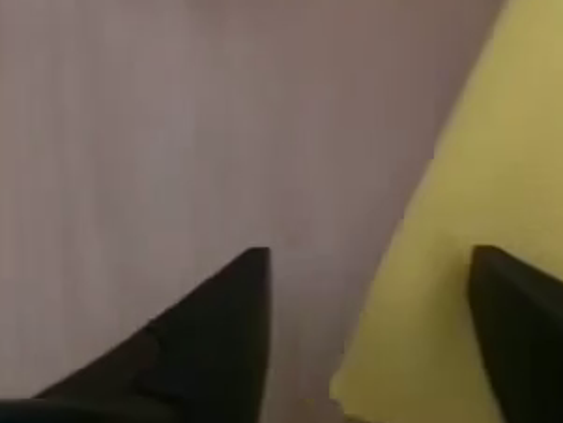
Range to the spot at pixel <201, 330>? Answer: 0.075 metres
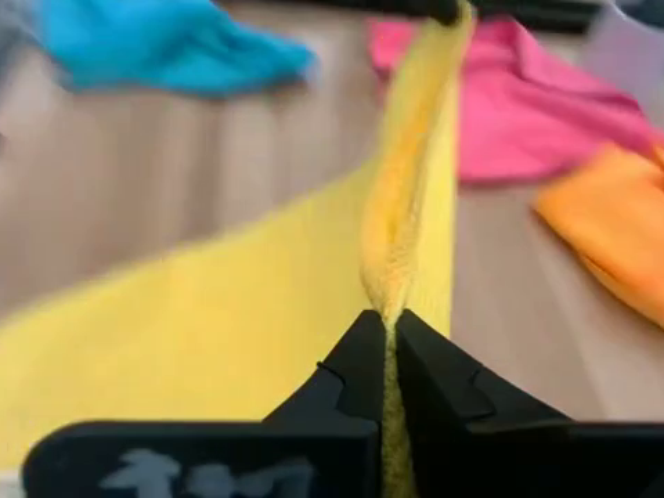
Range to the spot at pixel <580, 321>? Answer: 0.294 metres
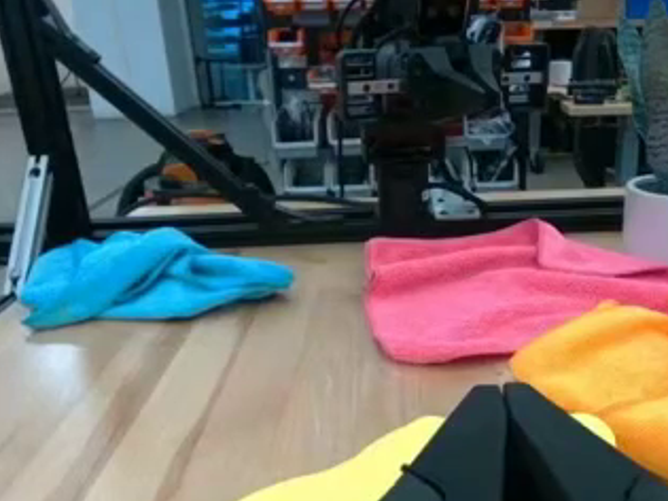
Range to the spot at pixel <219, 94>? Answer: 5.237 metres
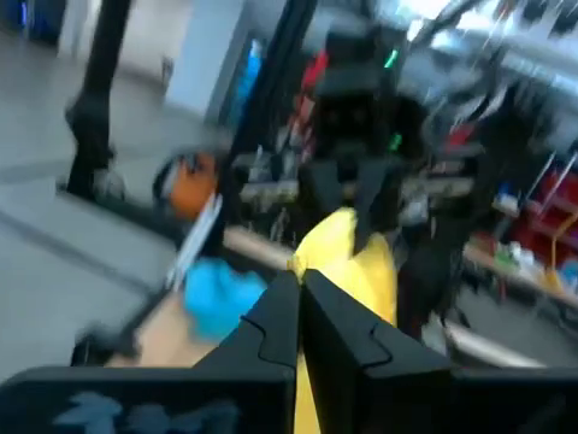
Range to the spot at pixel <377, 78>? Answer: 0.281 metres
